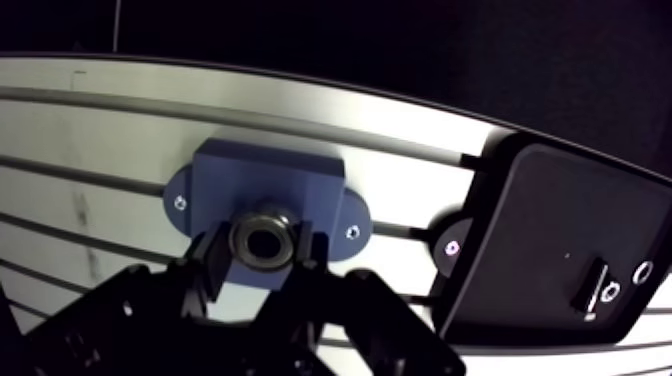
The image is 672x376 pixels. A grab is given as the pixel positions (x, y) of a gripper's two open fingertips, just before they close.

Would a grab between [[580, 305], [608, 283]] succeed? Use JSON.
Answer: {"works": false, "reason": "too_narrow"}

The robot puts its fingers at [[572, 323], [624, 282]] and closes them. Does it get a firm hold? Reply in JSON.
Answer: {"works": false, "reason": "slips"}

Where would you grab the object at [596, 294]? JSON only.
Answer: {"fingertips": [[567, 315], [620, 272]]}

